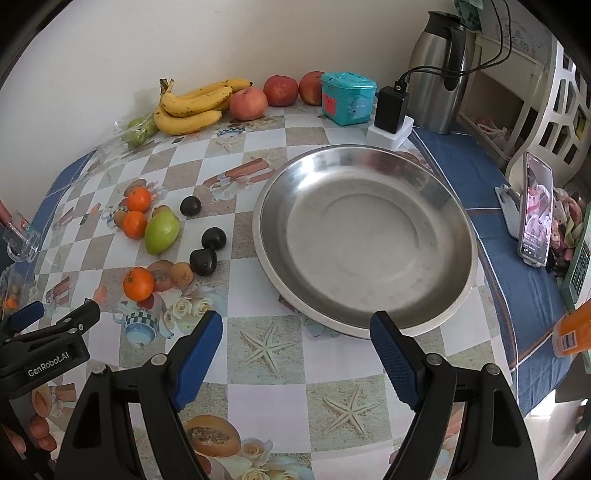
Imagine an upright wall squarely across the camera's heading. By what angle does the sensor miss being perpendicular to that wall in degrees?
33

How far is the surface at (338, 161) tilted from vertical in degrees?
32

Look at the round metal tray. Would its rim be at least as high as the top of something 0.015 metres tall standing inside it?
yes

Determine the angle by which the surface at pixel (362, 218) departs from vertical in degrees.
89

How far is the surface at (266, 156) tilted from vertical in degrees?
90

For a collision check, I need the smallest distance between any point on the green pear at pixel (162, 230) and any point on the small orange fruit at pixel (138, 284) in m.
0.026

